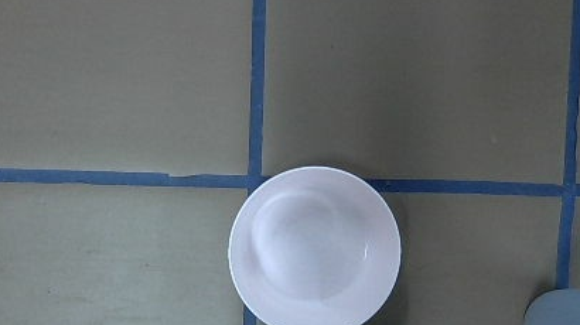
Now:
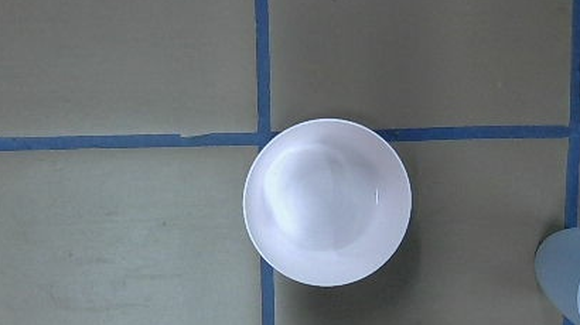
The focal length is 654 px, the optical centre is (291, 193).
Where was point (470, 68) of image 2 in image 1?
[465, 122]
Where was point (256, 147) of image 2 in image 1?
[246, 191]
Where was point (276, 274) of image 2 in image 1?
[259, 323]
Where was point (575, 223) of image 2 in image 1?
[566, 285]
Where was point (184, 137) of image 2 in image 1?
[173, 177]
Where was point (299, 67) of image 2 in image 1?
[293, 112]
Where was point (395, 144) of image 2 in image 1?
[386, 195]
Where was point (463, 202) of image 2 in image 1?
[453, 257]
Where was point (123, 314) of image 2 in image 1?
out of view
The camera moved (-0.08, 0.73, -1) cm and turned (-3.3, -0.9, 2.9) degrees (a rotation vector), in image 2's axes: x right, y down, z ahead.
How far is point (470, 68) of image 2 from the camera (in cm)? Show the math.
Same point in image 1: (465, 122)
Lens distortion: small
Corrected for the turn = (465, 122) rotated by (3.3, 0.9, -2.9) degrees = (473, 74)
Disparity in y = 74 - 68 = 6 px, too small to triangulate
Depth by eye ~ 49.9 cm
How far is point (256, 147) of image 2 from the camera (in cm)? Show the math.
Same point in image 1: (246, 191)
Lens distortion: small
Corrected for the turn = (246, 191) rotated by (3.3, 0.9, -2.9) degrees = (255, 155)
Disparity in y = 155 - 147 = 8 px, too small to triangulate
Depth by eye ~ 50.3 cm
